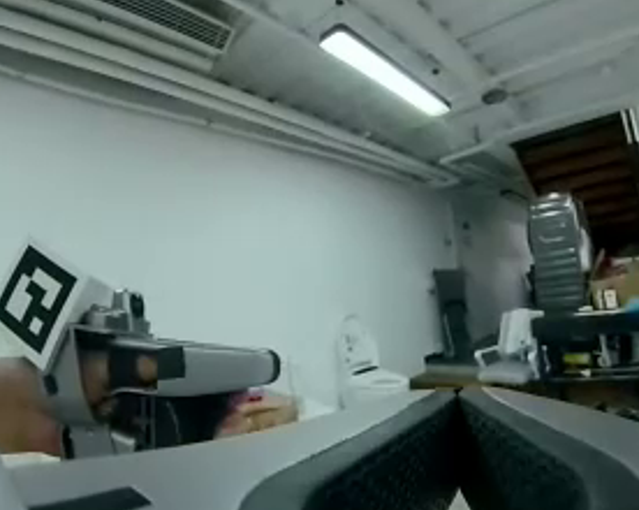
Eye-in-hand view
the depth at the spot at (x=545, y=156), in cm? around 322.6 cm
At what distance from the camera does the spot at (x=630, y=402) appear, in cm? around 194.5 cm
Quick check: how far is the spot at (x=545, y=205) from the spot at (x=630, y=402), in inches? around 79.4 in
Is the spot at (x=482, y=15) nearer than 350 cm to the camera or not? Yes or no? yes
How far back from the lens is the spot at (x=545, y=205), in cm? around 290.3 cm
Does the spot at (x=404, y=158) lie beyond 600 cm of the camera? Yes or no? no
